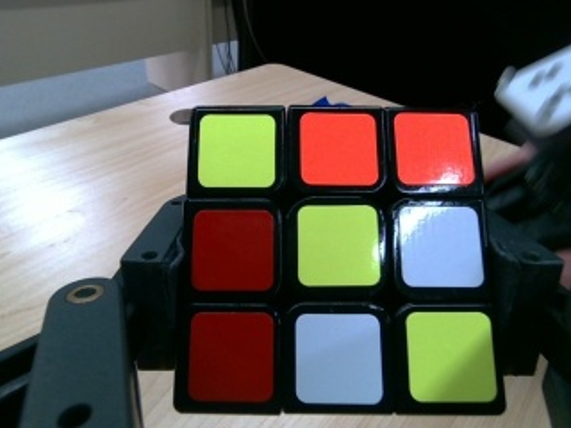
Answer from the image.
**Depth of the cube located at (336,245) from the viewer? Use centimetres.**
The depth is 8.0 centimetres.

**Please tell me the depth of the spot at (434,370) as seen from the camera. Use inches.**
Its depth is about 2.9 inches.

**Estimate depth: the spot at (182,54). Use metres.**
Around 1.953 metres.

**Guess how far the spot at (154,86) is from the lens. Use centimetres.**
I'd estimate 221.3 centimetres.

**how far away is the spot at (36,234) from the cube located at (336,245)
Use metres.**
Somewhere around 0.299 metres.

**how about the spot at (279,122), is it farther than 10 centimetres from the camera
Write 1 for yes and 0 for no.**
0

